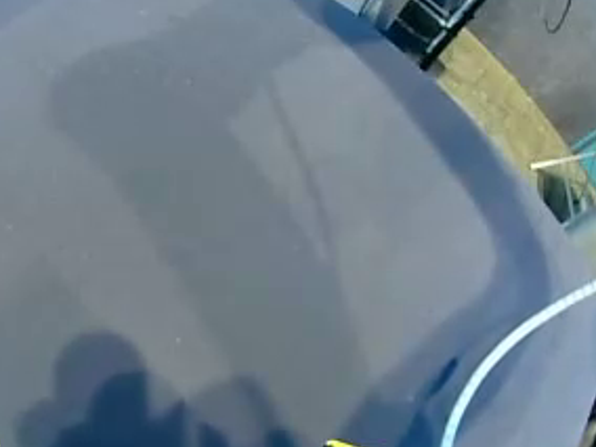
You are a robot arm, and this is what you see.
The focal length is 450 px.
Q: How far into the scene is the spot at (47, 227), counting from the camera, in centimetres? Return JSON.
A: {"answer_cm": 31.7}
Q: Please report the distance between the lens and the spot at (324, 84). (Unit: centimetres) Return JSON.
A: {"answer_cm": 48.2}
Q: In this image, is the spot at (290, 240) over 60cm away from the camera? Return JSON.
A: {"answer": false}
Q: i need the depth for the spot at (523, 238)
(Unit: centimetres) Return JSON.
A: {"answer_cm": 52.0}
